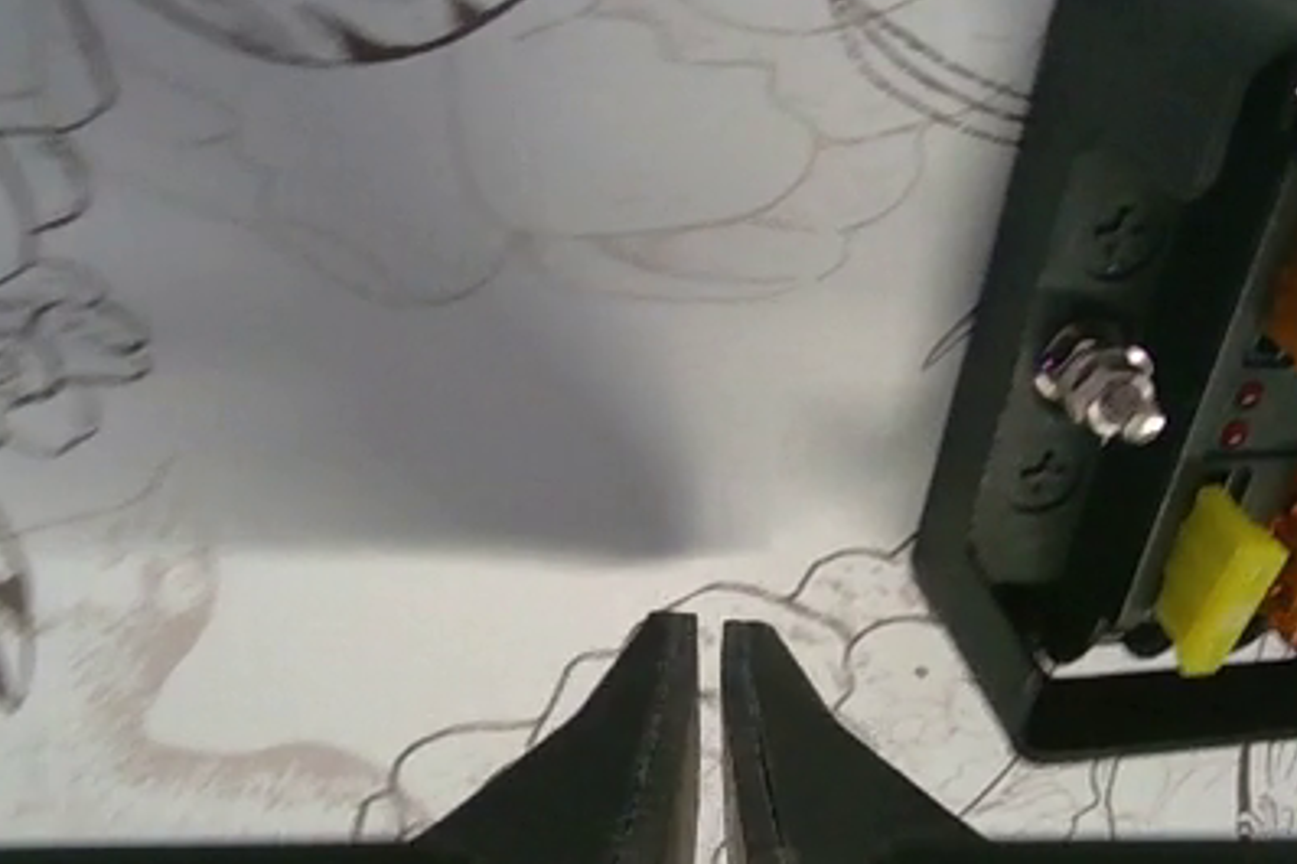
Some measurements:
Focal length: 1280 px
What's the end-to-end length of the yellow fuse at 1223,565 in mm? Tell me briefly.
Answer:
From one end to the other, the yellow fuse at 1223,565 is roughly 17 mm.
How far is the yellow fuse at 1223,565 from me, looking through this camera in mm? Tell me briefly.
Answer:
The camera is separated from the yellow fuse at 1223,565 by 139 mm.
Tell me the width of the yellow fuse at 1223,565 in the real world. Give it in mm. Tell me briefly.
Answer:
The physical width of the yellow fuse at 1223,565 comes out to 10 mm.
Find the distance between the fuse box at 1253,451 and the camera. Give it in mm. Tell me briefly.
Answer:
The camera is separated from the fuse box at 1253,451 by 141 mm.
